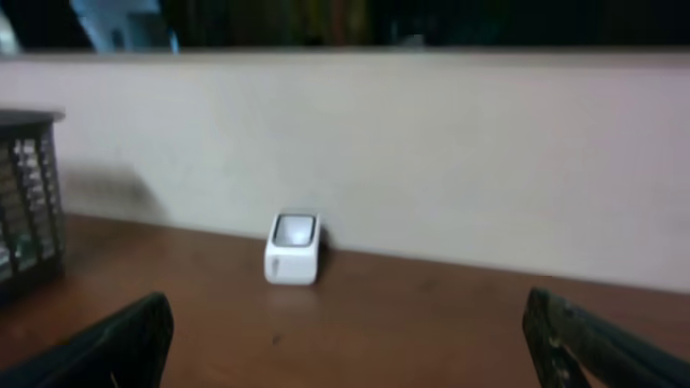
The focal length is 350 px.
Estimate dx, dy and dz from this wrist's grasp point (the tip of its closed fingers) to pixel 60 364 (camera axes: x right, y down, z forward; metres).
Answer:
(-0.050, -0.004, -0.033)

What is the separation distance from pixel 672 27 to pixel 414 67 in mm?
348

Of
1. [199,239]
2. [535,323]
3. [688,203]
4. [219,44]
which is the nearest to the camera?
[535,323]

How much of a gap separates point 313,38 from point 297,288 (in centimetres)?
43.3

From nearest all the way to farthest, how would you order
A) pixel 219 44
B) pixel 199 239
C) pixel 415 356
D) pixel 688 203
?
1. pixel 415 356
2. pixel 688 203
3. pixel 219 44
4. pixel 199 239

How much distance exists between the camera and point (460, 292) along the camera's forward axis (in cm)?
57.5

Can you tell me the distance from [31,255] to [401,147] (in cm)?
62.9

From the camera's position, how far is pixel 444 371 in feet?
1.416

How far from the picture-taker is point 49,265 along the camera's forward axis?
1.925 feet

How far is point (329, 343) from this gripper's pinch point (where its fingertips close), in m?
0.417

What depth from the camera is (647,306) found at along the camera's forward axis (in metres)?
0.535

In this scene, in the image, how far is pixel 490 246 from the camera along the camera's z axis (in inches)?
24.56

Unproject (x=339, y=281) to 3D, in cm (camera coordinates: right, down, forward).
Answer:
(-0.5, 15.4, 60.5)

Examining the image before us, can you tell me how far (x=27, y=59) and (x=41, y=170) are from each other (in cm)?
38.1

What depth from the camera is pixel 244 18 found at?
24.79 inches

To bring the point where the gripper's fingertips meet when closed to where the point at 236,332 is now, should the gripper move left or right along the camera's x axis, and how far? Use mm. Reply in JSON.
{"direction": "left", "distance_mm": 149}

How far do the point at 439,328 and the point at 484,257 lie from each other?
0.195 meters

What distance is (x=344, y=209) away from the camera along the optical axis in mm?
675

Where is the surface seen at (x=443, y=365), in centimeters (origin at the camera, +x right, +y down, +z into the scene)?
(12.8, 21.9, 43.9)

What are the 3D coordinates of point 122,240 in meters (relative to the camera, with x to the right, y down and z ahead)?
(-0.468, 0.103, 0.740)

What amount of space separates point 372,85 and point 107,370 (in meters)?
0.557

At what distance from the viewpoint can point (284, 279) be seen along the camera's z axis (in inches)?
23.44

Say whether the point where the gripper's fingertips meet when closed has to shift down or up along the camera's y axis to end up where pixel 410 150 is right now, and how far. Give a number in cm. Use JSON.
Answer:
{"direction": "up", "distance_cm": 10.7}

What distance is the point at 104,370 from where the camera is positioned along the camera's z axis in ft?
0.235

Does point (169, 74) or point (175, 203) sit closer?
point (169, 74)

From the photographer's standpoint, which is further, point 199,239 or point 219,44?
point 199,239
